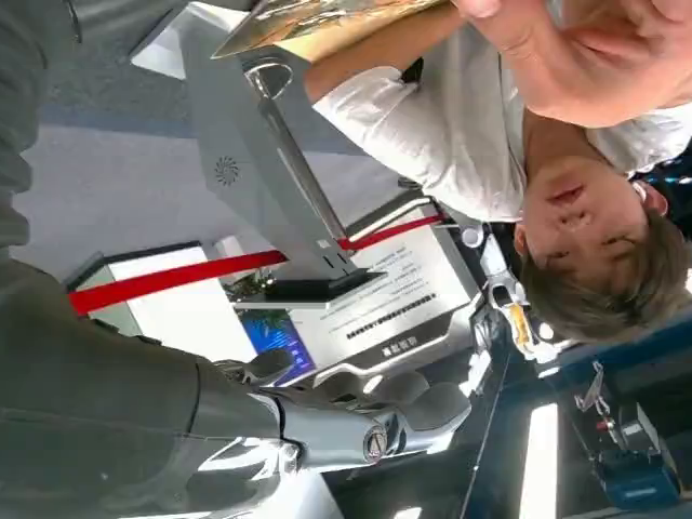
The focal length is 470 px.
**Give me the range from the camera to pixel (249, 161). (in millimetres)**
1446 mm

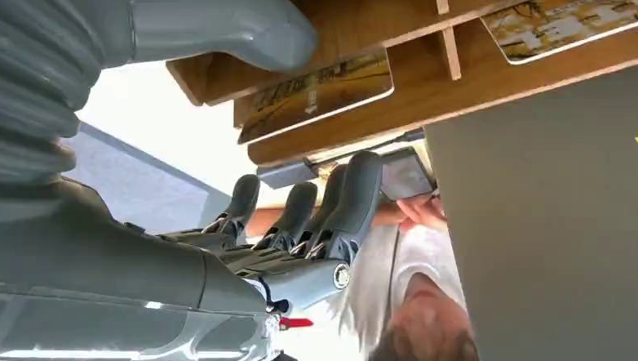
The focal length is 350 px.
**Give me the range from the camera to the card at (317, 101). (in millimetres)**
114 mm

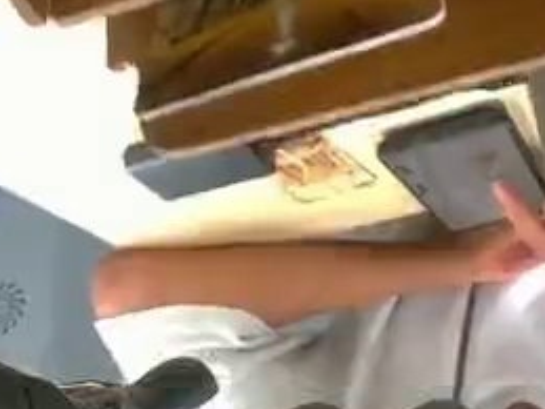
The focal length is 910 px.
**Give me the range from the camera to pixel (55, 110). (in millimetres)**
448 mm

